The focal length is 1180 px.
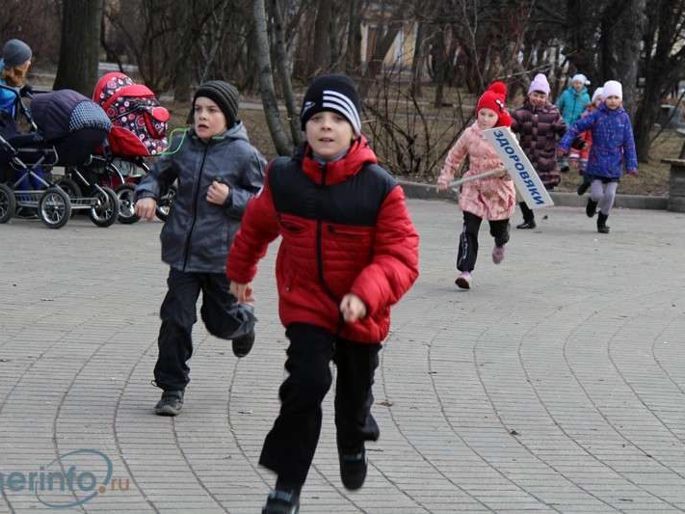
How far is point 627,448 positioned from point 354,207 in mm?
2140

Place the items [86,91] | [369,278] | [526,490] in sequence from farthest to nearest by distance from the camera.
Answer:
[86,91] > [526,490] > [369,278]

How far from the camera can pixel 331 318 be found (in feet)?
13.9

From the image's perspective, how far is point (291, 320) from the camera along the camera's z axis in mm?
4243

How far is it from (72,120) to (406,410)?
23.5ft

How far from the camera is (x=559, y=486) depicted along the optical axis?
4.92 metres

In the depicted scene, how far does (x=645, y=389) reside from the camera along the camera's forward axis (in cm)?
665

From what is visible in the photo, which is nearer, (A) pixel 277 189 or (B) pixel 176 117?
(A) pixel 277 189

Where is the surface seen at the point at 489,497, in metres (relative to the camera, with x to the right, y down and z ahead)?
(0.59, 0.96, 4.72)

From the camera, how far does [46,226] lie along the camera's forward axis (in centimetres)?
1237

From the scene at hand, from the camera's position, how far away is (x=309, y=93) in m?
4.29

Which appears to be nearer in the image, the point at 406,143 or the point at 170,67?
the point at 406,143

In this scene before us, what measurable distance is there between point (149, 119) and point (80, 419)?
7.82 m

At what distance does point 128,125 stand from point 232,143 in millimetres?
7401

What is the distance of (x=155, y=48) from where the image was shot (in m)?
28.7

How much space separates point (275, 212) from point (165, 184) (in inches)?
63.3

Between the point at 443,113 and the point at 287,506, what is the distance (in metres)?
20.1

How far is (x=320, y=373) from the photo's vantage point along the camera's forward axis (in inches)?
163

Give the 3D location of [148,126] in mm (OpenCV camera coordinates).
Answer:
(-2120, -1424, 12881)

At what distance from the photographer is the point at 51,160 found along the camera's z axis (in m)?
12.4

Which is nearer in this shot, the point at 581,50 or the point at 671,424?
the point at 671,424

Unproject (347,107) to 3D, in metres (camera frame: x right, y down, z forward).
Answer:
(0.02, -0.54, 4.27)

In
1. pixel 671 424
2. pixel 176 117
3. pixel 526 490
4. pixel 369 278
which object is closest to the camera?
pixel 369 278
